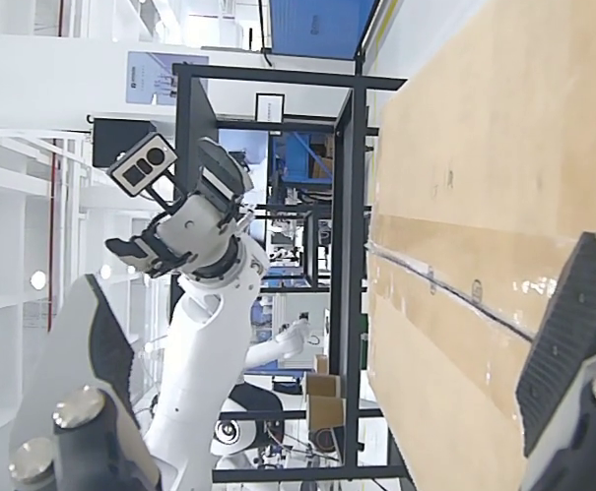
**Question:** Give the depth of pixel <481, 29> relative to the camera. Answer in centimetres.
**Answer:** ~17.7 centimetres.

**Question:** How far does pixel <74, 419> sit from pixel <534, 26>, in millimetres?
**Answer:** ~152 millimetres.

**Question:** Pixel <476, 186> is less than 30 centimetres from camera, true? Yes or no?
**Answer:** Yes.

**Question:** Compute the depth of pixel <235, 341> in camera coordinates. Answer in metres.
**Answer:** ~0.611 metres.

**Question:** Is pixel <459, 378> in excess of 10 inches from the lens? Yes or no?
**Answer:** No.

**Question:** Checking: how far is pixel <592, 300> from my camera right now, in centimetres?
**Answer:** ~8.2 centimetres.

